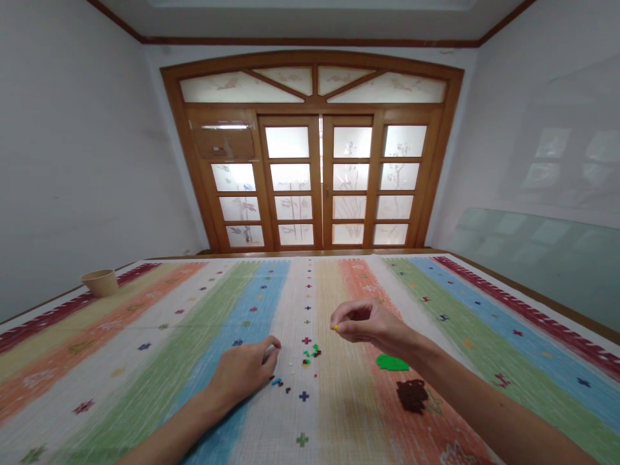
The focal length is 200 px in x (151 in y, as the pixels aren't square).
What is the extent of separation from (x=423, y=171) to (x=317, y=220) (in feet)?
4.496

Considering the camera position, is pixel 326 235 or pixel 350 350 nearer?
pixel 350 350

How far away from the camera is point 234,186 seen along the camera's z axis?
229.4 centimetres

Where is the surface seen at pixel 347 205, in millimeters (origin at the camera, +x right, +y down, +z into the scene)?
(443, -420, 2329)

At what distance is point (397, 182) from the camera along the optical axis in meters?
2.156

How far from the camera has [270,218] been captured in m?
2.391

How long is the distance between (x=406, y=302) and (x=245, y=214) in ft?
7.277

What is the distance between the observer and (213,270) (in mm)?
824

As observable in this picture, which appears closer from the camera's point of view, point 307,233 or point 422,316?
point 422,316

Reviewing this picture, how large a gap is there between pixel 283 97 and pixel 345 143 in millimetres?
736

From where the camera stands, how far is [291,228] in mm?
2530

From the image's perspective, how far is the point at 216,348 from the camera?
44.0 cm

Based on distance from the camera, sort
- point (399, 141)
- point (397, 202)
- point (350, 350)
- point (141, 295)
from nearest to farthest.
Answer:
1. point (350, 350)
2. point (141, 295)
3. point (399, 141)
4. point (397, 202)

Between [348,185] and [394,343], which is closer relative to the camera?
[394,343]

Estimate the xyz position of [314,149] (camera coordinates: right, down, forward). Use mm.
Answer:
(49, -1131, 2066)

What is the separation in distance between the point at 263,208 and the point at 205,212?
69.3cm

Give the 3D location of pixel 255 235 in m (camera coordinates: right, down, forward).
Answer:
(-0.678, 0.052, 2.569)

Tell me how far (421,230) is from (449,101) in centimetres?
170.4

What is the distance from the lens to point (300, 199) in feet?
7.641

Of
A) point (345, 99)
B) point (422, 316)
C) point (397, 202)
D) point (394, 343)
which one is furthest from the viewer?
point (397, 202)

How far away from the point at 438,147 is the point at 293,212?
1747 millimetres

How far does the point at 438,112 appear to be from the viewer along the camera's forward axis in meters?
1.770

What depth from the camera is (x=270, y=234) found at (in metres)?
2.526
